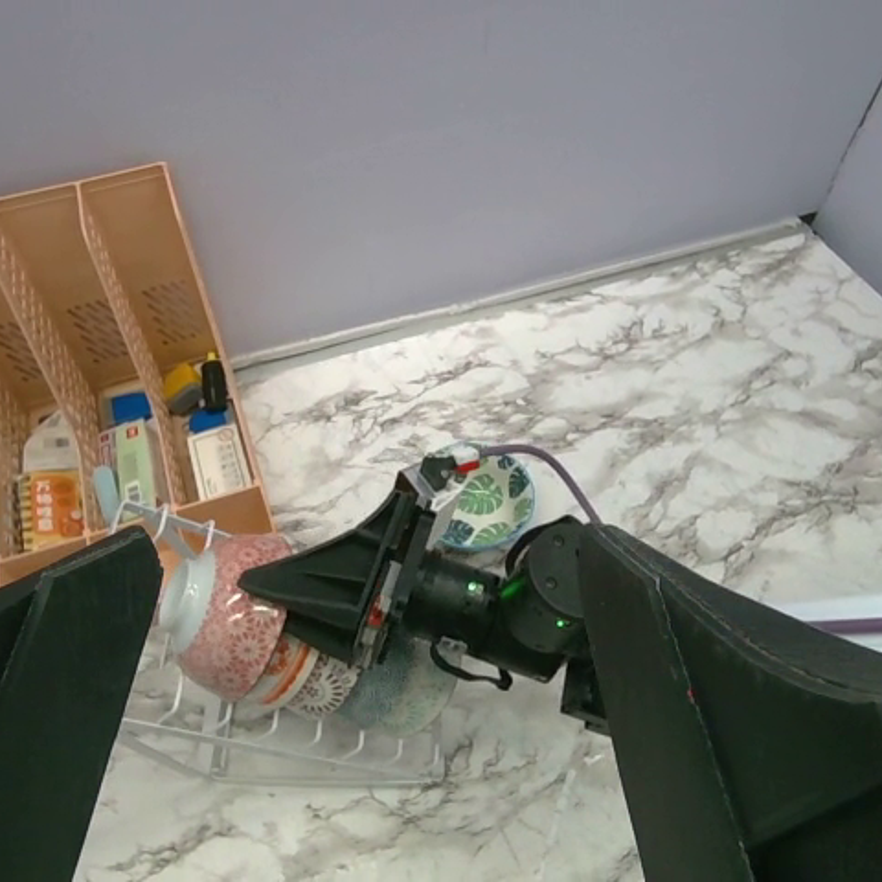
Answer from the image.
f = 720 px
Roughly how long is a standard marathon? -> About 42.2 km
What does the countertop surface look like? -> It's white with grey marble-style veining.
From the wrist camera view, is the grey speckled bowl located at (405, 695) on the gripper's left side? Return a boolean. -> False
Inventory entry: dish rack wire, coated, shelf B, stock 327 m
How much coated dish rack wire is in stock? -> There are 327 m of it in stock.
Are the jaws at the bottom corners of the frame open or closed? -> They're open, with a wide gap between them.
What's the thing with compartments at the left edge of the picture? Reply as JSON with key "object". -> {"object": "tan plastic divided organizer"}
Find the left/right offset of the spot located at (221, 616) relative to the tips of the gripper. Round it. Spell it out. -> Ten centimetres left.
